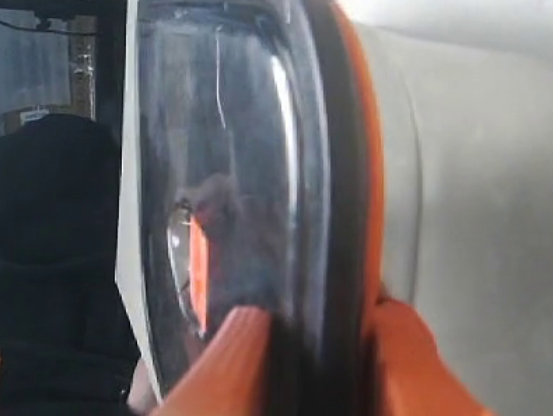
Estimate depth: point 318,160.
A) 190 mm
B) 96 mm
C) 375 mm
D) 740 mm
B

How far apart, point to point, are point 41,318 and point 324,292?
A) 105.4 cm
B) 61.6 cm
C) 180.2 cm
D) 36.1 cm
A

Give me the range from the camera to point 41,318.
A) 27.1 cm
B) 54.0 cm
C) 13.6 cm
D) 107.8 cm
D

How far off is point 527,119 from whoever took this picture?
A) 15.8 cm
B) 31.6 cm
A

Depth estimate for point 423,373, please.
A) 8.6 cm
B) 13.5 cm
A

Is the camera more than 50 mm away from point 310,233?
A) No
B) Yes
B

